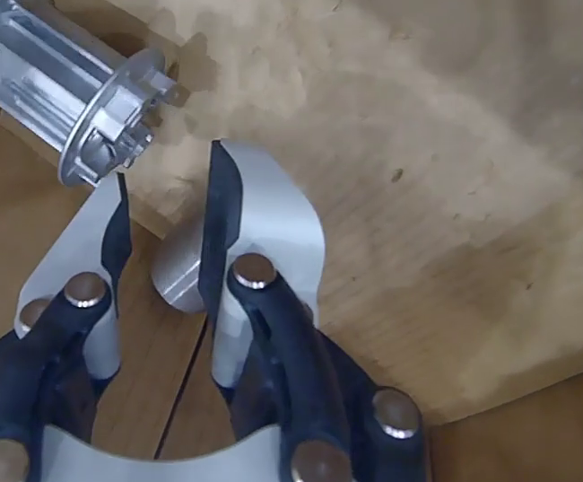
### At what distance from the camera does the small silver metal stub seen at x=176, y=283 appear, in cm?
Looks like 18.7 cm.

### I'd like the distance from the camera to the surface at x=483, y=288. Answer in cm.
Roughly 20.8 cm.

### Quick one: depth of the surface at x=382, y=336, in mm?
I'd say 236 mm.

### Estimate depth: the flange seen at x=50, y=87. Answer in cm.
It's about 12.1 cm away.

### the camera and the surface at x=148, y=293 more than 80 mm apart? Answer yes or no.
yes

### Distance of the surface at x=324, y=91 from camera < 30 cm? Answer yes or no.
yes

